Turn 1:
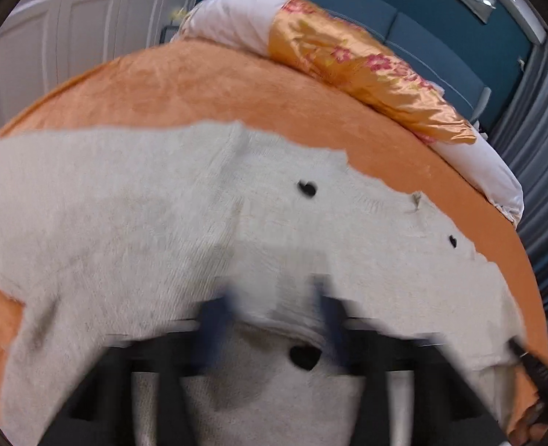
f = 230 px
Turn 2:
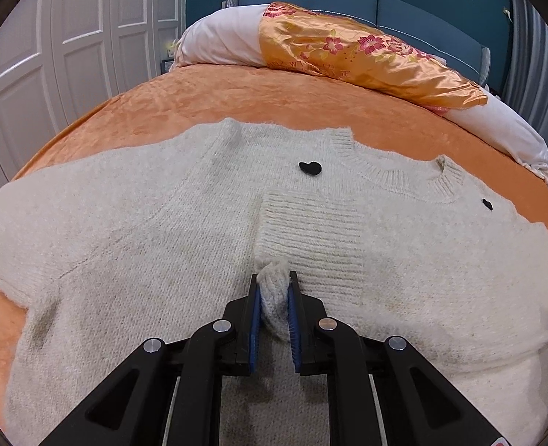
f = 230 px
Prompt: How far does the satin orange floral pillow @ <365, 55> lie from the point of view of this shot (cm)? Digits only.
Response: 46.5

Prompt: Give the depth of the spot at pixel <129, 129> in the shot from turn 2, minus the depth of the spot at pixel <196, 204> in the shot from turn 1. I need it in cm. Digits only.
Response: 9.6

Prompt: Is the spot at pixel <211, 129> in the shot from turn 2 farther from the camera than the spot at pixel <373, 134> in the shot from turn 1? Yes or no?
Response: No

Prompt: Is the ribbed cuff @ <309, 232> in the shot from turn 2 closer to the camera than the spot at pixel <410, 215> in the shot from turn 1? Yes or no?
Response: Yes

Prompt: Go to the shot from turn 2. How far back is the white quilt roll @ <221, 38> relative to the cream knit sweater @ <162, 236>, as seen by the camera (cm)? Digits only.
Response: 40.7

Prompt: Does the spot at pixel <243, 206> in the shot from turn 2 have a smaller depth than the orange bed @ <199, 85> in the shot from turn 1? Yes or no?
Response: Yes

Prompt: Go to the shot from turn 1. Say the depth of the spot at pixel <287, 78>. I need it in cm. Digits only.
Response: 46.5

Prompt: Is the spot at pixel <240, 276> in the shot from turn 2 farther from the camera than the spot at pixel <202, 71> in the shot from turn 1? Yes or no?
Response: No

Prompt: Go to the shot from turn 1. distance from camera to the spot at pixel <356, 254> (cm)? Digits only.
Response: 16.9

